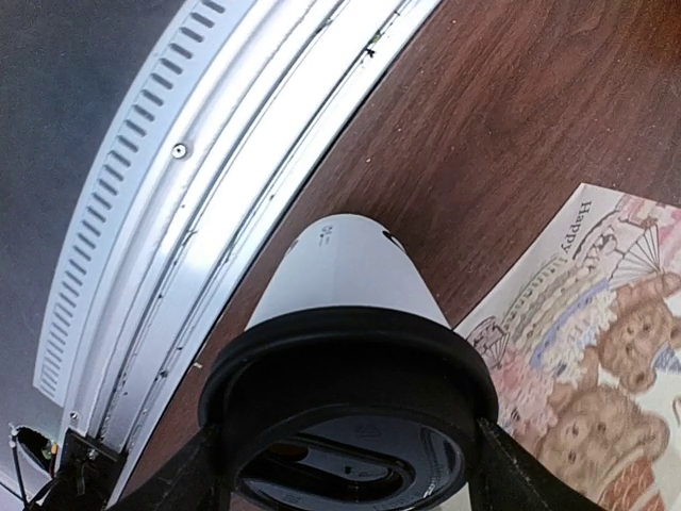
The camera is separated from the spot at pixel 450,63 by 196 millimeters.
The depth at the spot at pixel 100,470 is 282 millimeters.
From the lens, the spot at pixel 37,176 is about 188 millimeters away.
The estimated depth of the spot at pixel 568,399 from the camera is 140 millimeters.
